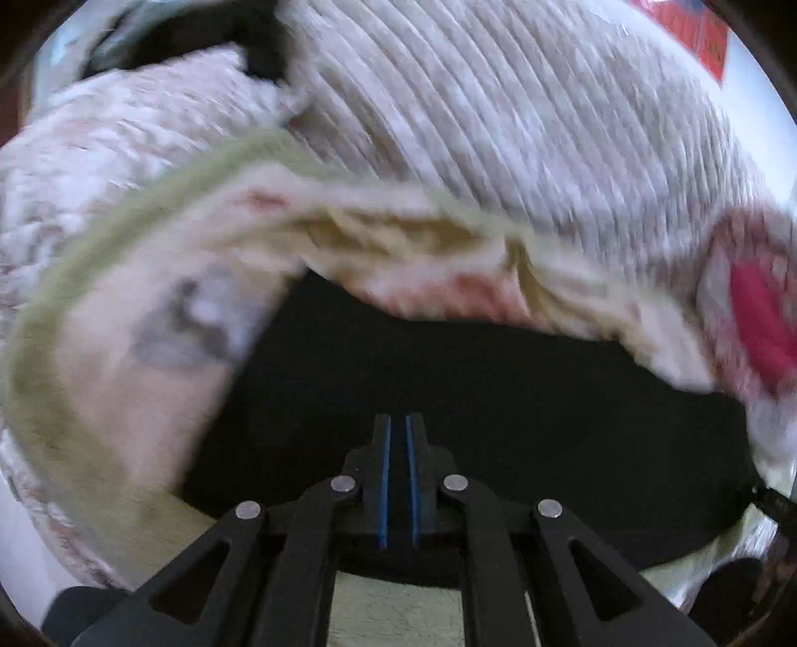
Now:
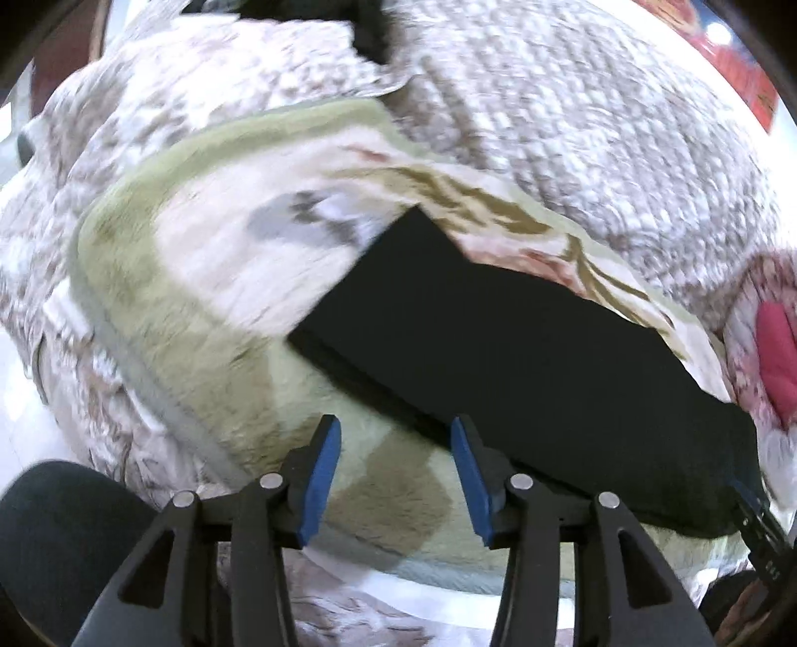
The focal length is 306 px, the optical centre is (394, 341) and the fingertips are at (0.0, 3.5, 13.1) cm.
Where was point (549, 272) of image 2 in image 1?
[482, 303]
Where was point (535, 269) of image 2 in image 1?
[464, 303]
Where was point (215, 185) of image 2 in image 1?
[98, 301]
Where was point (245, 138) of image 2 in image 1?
[121, 232]
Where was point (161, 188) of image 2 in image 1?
[49, 323]
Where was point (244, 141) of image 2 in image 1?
[121, 236]
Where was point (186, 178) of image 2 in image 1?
[69, 305]
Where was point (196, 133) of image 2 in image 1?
[76, 240]
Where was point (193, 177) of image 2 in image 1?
[76, 301]
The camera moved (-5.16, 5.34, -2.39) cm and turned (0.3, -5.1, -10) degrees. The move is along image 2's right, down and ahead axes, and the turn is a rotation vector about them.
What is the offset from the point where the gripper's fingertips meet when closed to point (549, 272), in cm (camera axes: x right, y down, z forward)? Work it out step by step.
In image 1: (482, 303)
Lens distortion: too large to triangulate
Estimated depth ≈ 27.1 cm
Right of the camera ≈ 15.5 cm
Down from the camera ≈ -6.9 cm
Offset = (right, down, depth) − fingertips = (15.5, -6.9, 27.1) − (0.0, 3.5, 13.1) = (15.5, -10.4, 14.0) cm
Between the fingers? no
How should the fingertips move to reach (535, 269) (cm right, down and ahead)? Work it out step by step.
In image 1: (464, 303)
Lens distortion: too large to triangulate
Estimated depth ≈ 27.0 cm
Right of the camera ≈ 13.8 cm
Down from the camera ≈ -7.1 cm
Offset = (right, down, depth) − fingertips = (13.8, -7.1, 27.0) − (0.0, 3.5, 13.1) = (13.8, -10.6, 13.9) cm
Between the fingers? no
